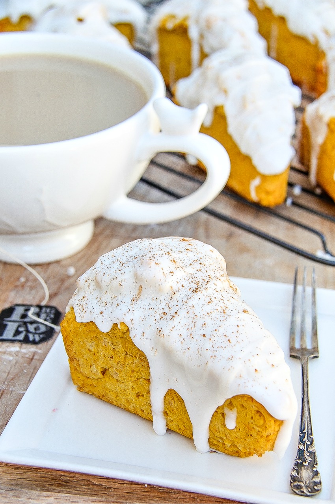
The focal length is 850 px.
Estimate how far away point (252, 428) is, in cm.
35.7
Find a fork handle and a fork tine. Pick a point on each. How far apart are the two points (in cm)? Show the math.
Fork handle: pixel (306, 447), depth ≈ 36.4 cm
Fork tine: pixel (314, 315), depth ≈ 43.4 cm
Difference in the image plane ≈ 5.4 cm
Depth difference = 43.4 - 36.4 = 7.0 cm
Straight-line distance = sqrt(difference in the image plane^2 + depth difference^2) = sqrt(5.4^2 + 7.0^2) = 8.8 cm
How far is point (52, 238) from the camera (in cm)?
51.5
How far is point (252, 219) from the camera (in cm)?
57.0
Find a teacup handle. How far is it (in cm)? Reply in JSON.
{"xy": [176, 142], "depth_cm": 47.1}
